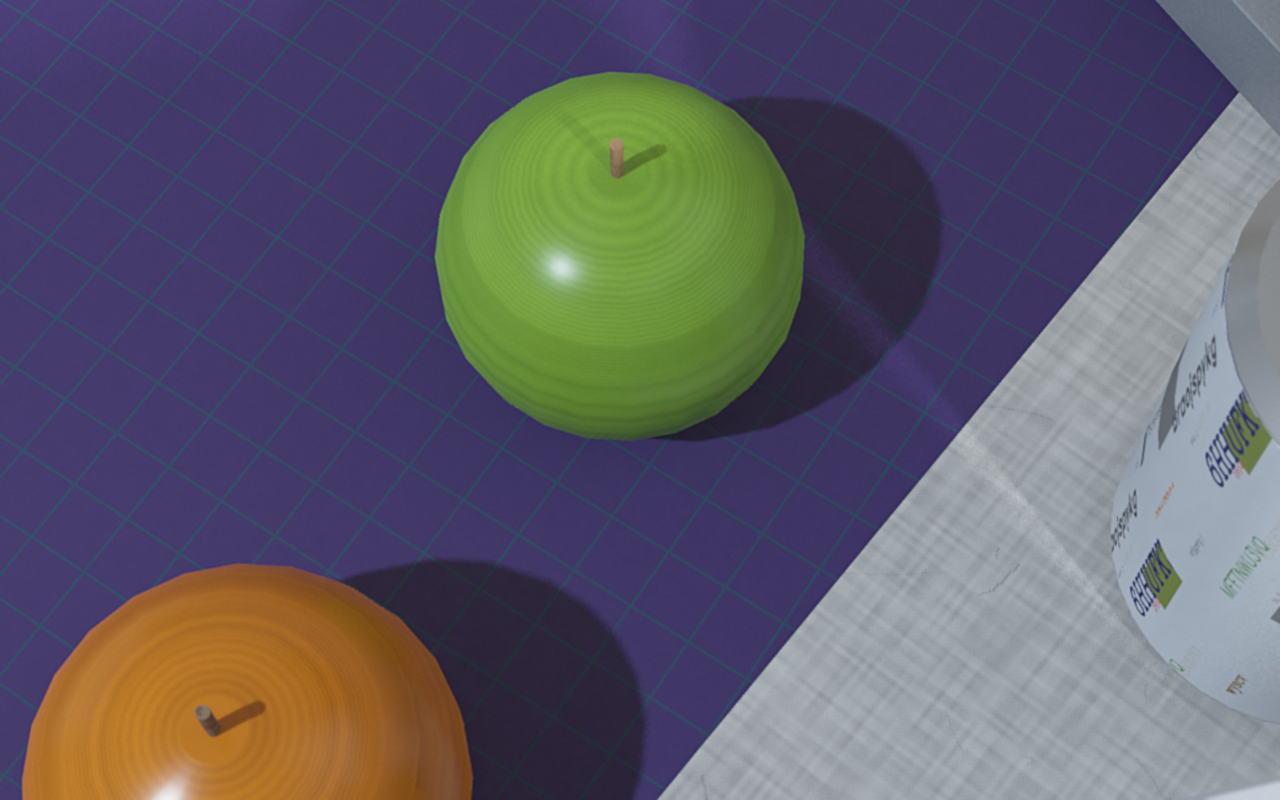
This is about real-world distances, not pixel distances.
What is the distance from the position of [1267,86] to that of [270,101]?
0.22 meters

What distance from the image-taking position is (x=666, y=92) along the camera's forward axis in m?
0.43

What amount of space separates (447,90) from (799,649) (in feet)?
0.49

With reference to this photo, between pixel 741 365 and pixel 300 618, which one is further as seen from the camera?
pixel 741 365

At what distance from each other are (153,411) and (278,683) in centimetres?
11.5

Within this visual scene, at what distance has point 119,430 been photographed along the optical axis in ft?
1.55

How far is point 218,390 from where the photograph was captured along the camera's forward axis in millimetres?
475

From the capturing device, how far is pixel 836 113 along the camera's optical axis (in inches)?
19.72

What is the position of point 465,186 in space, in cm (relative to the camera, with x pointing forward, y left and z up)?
(43.2, 3.3, 4.1)

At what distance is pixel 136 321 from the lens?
0.48m

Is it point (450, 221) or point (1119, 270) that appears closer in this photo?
point (450, 221)

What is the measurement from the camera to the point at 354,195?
0.49 m

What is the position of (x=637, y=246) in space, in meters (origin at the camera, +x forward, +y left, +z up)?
(0.415, 0.000, 0.028)

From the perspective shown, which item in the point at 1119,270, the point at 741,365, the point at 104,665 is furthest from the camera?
the point at 1119,270

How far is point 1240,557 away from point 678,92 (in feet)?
0.45

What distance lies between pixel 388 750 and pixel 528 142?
0.12m

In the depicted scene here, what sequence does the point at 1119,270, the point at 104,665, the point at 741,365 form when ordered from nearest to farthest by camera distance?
1. the point at 104,665
2. the point at 741,365
3. the point at 1119,270

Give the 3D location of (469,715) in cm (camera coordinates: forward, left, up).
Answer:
(44.6, 3.3, -6.2)

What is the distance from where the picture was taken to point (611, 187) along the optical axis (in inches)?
16.44

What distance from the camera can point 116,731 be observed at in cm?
37.3

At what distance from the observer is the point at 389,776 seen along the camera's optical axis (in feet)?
1.24

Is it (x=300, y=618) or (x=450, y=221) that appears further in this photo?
(x=450, y=221)

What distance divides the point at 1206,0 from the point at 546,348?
175 millimetres
